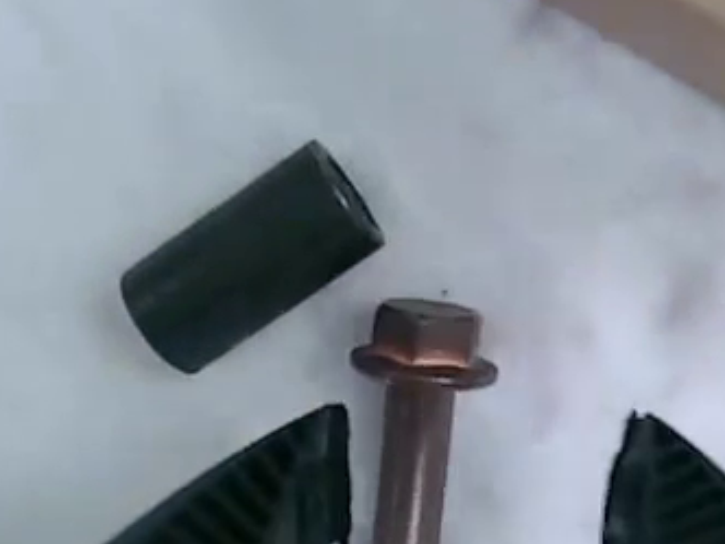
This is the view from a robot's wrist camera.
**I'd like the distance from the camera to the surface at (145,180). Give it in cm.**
15

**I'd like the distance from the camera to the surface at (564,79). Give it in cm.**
14

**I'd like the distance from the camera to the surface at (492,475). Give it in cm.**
14

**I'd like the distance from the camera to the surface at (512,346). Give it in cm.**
14

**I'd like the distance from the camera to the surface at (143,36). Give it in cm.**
15

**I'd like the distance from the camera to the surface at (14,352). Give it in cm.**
15

